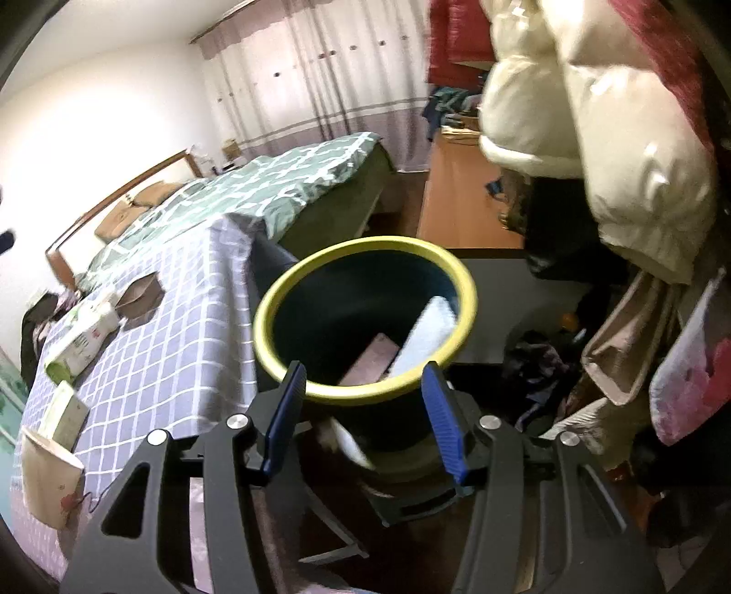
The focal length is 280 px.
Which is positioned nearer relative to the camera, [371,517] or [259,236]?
[259,236]

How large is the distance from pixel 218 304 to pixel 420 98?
2.749 metres

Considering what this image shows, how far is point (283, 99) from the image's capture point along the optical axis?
239.4cm

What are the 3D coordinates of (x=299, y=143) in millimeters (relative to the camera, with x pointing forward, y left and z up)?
(2711, 697, 1721)

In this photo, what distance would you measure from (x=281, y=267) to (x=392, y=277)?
0.239 metres

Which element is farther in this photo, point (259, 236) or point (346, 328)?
point (259, 236)

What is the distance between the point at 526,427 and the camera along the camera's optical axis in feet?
1.520

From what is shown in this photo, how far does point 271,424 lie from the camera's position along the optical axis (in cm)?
7.6

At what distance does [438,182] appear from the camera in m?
0.823

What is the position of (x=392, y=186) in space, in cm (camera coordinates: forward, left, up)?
(248.5, -27.8, 106.5)

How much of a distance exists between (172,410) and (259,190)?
126.9 centimetres

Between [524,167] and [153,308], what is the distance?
459 mm

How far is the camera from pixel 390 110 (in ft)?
7.464

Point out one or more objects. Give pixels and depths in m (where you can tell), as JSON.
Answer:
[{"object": "small box", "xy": [63, 411]}, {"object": "paper cup", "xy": [46, 484]}, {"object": "green-white carton", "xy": [82, 338]}, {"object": "white foam sleeve", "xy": [427, 331], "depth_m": 0.334}, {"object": "pink milk carton", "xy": [373, 360], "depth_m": 0.406}]

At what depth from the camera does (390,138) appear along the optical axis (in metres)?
2.457

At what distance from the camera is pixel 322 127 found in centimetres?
254.6

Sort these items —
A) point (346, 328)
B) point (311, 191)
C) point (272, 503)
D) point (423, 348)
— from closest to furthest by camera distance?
point (272, 503) < point (423, 348) < point (346, 328) < point (311, 191)

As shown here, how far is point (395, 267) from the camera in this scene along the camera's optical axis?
14.61 inches
